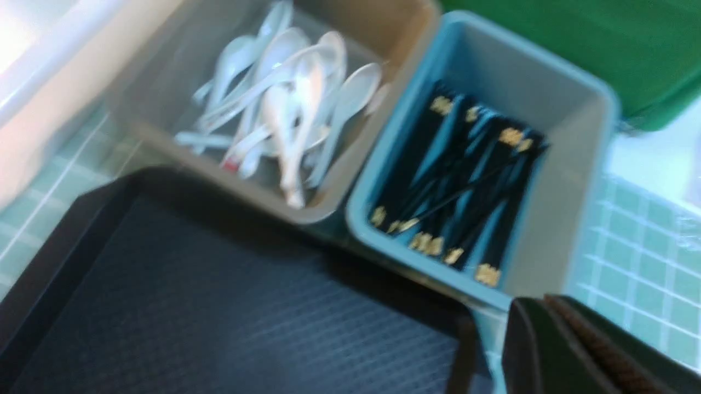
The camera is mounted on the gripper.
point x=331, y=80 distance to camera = 0.552 m
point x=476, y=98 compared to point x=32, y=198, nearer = point x=32, y=198
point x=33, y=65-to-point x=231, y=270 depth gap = 0.122 m
